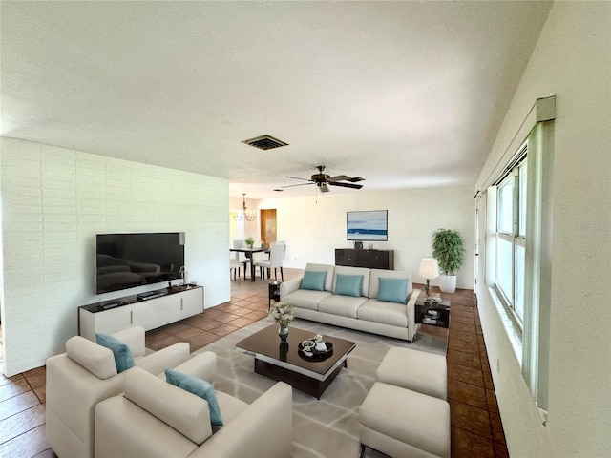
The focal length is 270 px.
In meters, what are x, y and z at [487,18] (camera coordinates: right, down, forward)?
(0.81, -0.94, 1.19)

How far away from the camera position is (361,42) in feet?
4.42

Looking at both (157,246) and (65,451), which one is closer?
(65,451)

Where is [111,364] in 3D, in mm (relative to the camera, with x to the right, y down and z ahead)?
(-1337, 936, 1842)

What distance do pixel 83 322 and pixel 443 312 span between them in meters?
4.74

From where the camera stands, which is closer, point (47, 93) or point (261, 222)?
point (47, 93)

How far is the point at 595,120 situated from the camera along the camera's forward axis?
2.59ft

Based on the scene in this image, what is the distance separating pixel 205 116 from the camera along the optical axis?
2273 millimetres

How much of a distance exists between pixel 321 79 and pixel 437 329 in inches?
159

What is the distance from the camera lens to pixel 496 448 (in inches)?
77.6

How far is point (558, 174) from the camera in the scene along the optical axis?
1067 mm

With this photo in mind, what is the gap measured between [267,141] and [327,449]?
9.11 ft

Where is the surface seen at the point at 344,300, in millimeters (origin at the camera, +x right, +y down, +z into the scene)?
(614, 1129, 4246)

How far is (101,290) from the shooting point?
3.65 metres

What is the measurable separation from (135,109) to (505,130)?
3.05 metres

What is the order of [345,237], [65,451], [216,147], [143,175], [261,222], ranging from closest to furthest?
1. [65,451]
2. [216,147]
3. [143,175]
4. [345,237]
5. [261,222]

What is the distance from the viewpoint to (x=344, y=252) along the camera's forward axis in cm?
788

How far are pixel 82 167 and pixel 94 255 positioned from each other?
1188mm

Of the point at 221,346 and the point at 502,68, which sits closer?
the point at 502,68

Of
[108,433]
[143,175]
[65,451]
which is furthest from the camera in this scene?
[143,175]

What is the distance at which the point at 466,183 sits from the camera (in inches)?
242

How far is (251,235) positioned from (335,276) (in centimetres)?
610

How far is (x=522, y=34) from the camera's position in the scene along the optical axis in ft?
4.22
